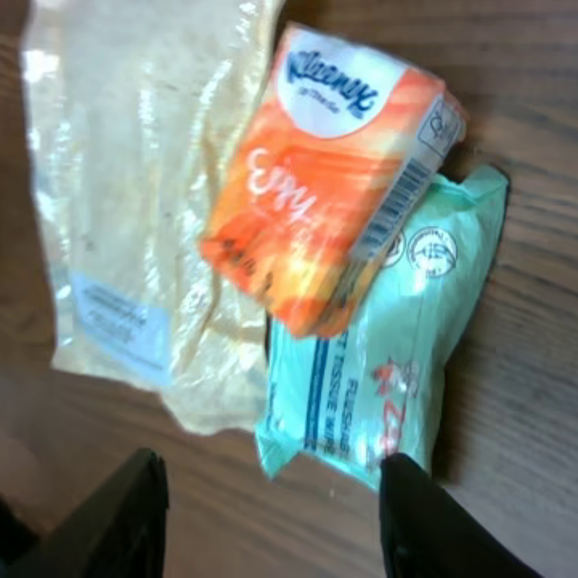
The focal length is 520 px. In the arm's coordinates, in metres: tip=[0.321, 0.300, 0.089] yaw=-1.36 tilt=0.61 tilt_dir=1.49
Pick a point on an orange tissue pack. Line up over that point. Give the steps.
Orange tissue pack: pixel (357, 127)
Spot straight below the gripper: (426, 352)
Offset right in the image ≈ -0.015 m
Offset up in the image ≈ 0.063 m
Image right, in the arm's axes = (cos(yaw), sin(yaw)) = (cos(-1.36), sin(-1.36)) = (0.209, -0.978)
Image up, in the arm's axes = (-sin(yaw), cos(yaw)) = (0.978, 0.209)
Move = offset right × image right + offset up × image up = -0.015 × (0.209, -0.978) + 0.063 × (0.978, 0.209) = (0.058, 0.028) m
Goal = tip + move = (0.321, 0.300) + (0.058, 0.028) = (0.379, 0.328) m
Distance to move = √(0.058² + 0.028²) = 0.064 m
Already lined up (within 0.02 m)? 0.064 ≥ 0.02, so no
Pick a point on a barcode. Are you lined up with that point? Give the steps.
Barcode: pixel (407, 191)
Spot straight below the gripper: (426, 352)
Offset right in the image ≈ -0.004 m
Offset up in the image ≈ 0.047 m
Image right, in the arm's axes = (cos(yaw), sin(yaw)) = (cos(-1.36), sin(-1.36)) = (0.209, -0.978)
Image up, in the arm's axes = (-sin(yaw), cos(yaw)) = (0.978, 0.209)
Move = offset right × image right + offset up × image up = -0.004 × (0.209, -0.978) + 0.047 × (0.978, 0.209) = (0.045, 0.014) m
Goal = tip + move = (0.321, 0.300) + (0.045, 0.014) = (0.366, 0.314) m
Distance to move = √(0.045² + 0.014²) = 0.047 m
Lined up (within 0.02 m)? 0.047 ≥ 0.02, so no
